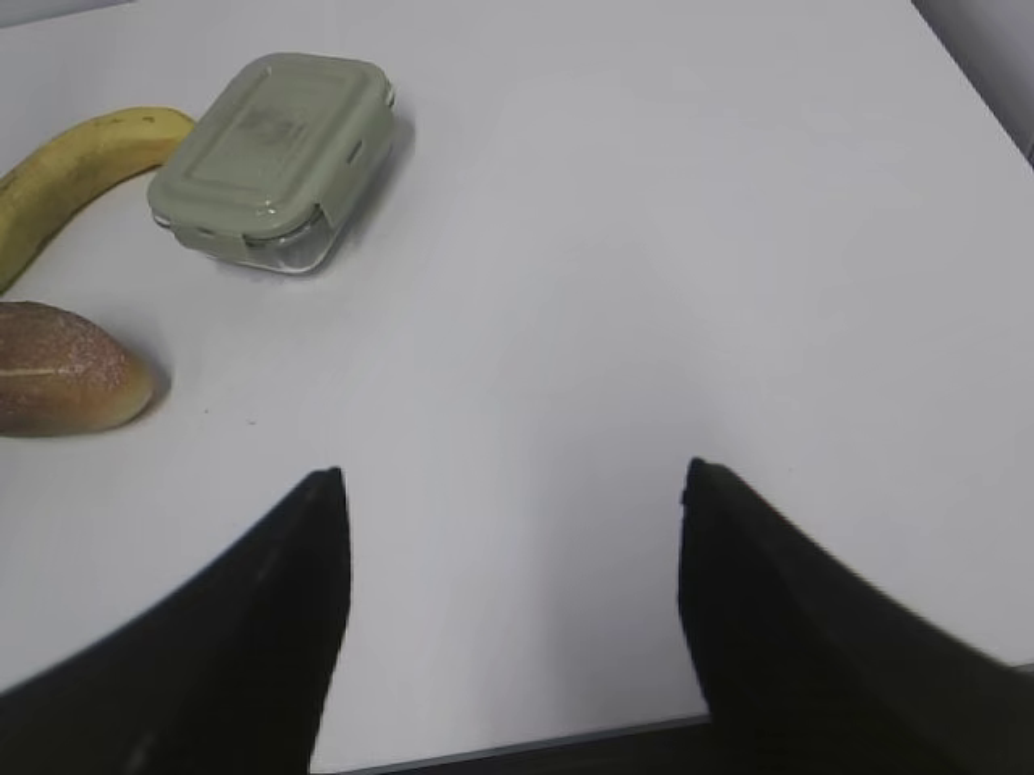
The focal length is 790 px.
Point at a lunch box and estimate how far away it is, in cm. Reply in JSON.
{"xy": [273, 157], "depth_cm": 42.9}
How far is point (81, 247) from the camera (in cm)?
49.7
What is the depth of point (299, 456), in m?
0.39
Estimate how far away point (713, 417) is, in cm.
37.5
